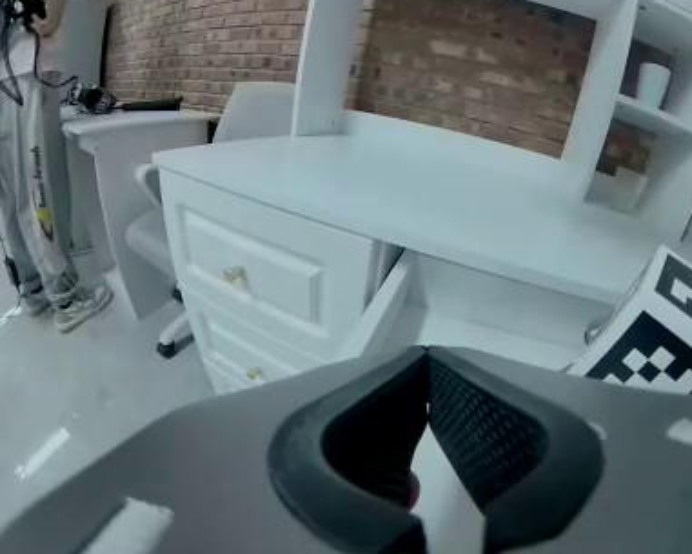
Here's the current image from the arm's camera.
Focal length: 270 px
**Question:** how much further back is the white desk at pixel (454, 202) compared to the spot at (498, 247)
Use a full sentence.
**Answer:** The depth gap between the spot at (498, 247) and the farther white desk at pixel (454, 202) is 10.2 centimeters.

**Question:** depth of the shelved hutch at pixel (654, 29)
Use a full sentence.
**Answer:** From where the picture was taken, the shelved hutch at pixel (654, 29) is about 19.9 centimeters away.

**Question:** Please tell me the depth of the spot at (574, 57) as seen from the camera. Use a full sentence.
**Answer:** Measured from the camera, the spot at (574, 57) is 44.1 centimeters away.

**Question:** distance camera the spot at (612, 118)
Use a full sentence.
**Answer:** The camera is separated from the spot at (612, 118) by 47.1 centimeters.

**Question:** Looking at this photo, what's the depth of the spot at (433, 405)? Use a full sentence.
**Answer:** The distance between the lens and the spot at (433, 405) is 10.7 centimeters.

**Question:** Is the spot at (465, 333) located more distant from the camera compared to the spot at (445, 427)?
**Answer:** yes

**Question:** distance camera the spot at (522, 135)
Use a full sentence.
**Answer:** The camera sees the spot at (522, 135) at a depth of 63.9 centimeters.

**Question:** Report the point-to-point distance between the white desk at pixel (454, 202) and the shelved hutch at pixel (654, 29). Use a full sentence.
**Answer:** The 3D distance between the white desk at pixel (454, 202) and the shelved hutch at pixel (654, 29) comes to 71.2 centimeters.

